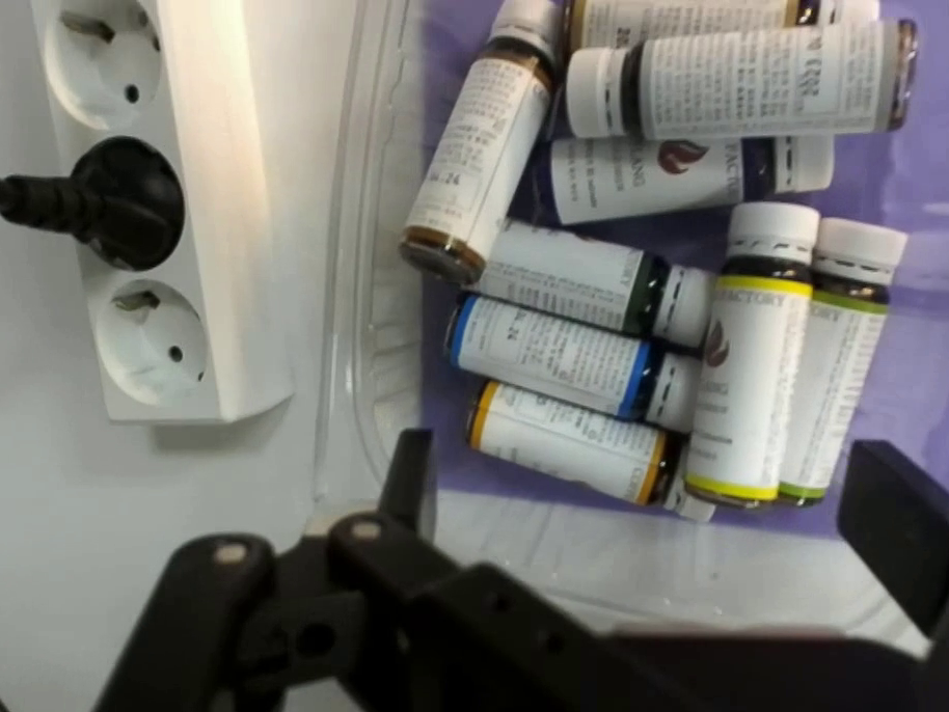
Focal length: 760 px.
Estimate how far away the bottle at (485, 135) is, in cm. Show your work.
True size ≈ 2.3 cm
Edges: (448, 120), (530, 154)
Size in the image = √((530 - 448)² + (154 - 120)²) = 89 px
Depth = focal length × true size / size in the image = 760 × 2.3 / 89 = 19.6 cm
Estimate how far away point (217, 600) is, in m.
0.097
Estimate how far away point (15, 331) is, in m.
0.300
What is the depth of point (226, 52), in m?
0.239
